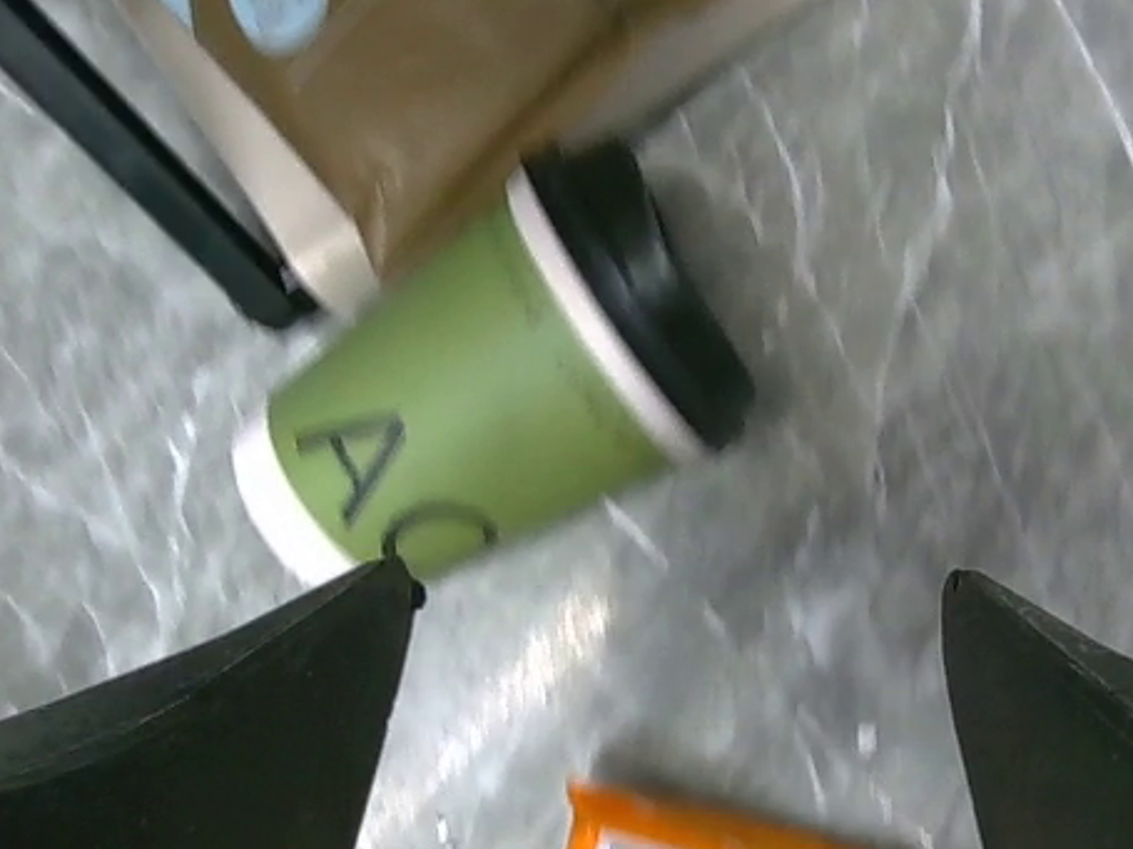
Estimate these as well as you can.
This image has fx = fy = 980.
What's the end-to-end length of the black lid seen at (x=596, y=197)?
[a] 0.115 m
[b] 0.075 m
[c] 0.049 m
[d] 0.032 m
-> b
